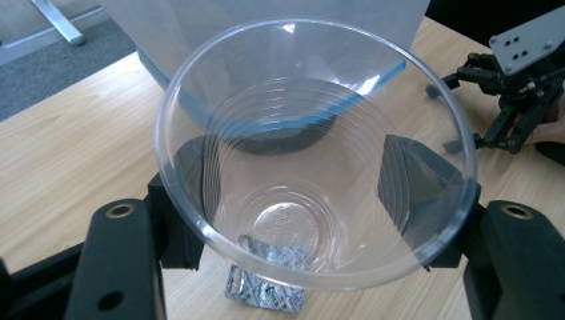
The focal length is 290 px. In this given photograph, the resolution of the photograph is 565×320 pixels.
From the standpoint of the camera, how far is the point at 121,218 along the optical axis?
0.229 feet

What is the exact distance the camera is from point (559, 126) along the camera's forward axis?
1.037 ft

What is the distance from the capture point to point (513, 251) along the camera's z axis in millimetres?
60

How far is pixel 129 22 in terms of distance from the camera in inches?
7.25

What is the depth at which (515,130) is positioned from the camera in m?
0.317

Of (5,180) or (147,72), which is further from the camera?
(147,72)

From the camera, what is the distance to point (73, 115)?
371 millimetres

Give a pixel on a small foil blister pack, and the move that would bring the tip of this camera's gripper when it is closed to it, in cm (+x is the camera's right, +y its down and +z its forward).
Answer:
[267,291], offset (-2.4, 12.2, 16.0)

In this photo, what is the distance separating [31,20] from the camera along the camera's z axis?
4.711 ft

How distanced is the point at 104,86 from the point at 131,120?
79mm

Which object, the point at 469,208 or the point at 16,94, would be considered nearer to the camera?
the point at 469,208

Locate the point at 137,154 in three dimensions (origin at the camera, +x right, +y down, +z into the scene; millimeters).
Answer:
(-174, -8, 347)

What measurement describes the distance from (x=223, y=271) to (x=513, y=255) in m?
0.265

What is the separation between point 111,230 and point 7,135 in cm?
41.5

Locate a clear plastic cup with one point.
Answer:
(313, 154)

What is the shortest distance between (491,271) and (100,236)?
0.304 feet

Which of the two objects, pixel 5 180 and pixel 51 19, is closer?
pixel 5 180

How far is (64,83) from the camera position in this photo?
1.240 meters

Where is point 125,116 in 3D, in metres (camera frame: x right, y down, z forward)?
(-0.204, -0.057, 0.374)
